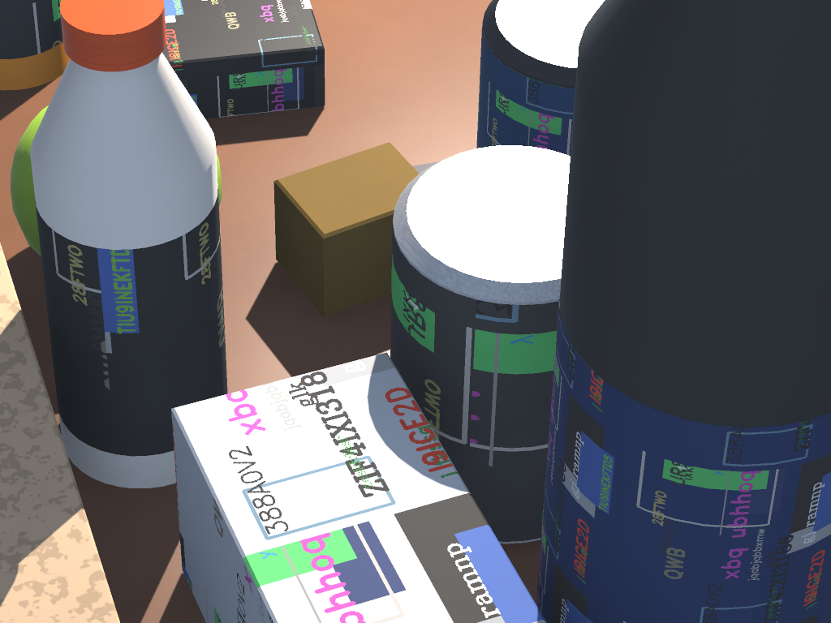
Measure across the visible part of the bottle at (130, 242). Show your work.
True size ≈ 5.5 cm
Opposite edges: (41, 247), (220, 238)
Size in the image = sqrt((220 - 41)^2 + (247 - 238)^2) = 179 px
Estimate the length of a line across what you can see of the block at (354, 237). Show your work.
True size ≈ 5.1 cm
Opposite edges: (329, 162), (375, 298)
Size in the image = sqrt((375 - 329)^2 + (298 - 162)^2) = 144 px
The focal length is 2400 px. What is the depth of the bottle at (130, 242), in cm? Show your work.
Depth = focal length * true size / size in the image = 2400 * 5.5 / 179 = 73.7 cm
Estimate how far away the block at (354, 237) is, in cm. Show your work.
Depth = focal length * true size / size in the image = 2400 * 5.1 / 144 = 85.0 cm
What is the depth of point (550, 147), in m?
0.78
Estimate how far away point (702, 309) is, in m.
0.57
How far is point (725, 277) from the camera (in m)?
0.56
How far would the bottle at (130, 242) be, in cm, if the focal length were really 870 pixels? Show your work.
Depth = focal length * true size / size in the image = 870 * 5.5 / 179 = 26.7 cm
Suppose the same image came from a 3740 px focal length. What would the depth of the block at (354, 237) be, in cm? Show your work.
Depth = focal length * true size / size in the image = 3740 * 5.1 / 144 = 132.5 cm
